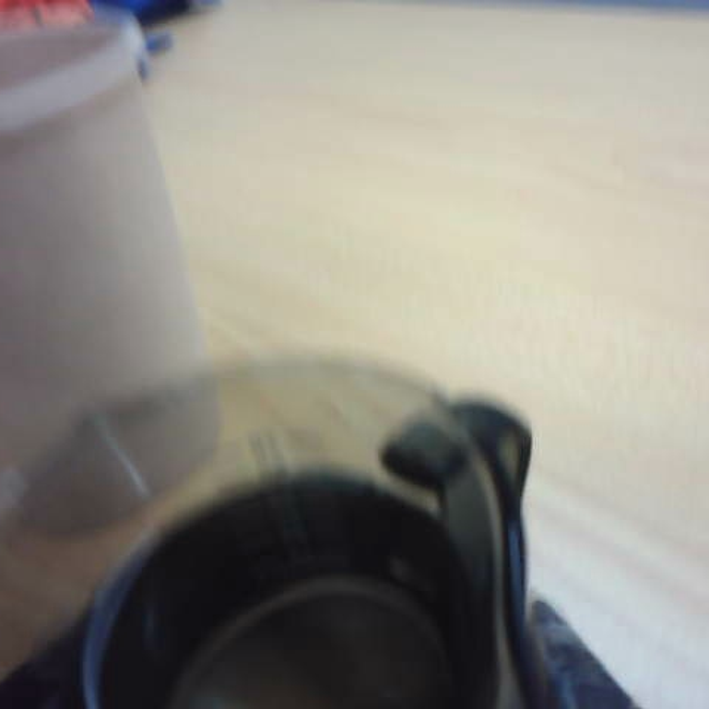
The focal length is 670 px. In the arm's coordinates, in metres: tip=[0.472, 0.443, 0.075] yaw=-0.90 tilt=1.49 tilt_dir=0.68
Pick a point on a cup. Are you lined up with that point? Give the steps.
Cup: pixel (312, 578)
Spot straight below the gripper: below the image
Gap right in the image ≈ -0.011 m
Gap up in the image ≈ 0.031 m
Image right, in the arm's axes = (cos(yaw), sin(yaw)) = (cos(-0.90), sin(-0.90)) = (0.622, -0.783)
Image up, in the arm's axes = (-sin(yaw), cos(yaw)) = (0.783, 0.622)
Move = gap right * image right + gap up * image up = -0.011 * (0.622, -0.783) + 0.031 * (0.783, 0.622) = (0.017, 0.028) m
New position = tip + move = (0.472, 0.443) + (0.017, 0.028) = (0.489, 0.471) m
Length of the move = sqrt(0.017^2 + 0.028^2) = 0.033 m
Lined up (within 0.02 m)? 0.033 >= 0.02, so no
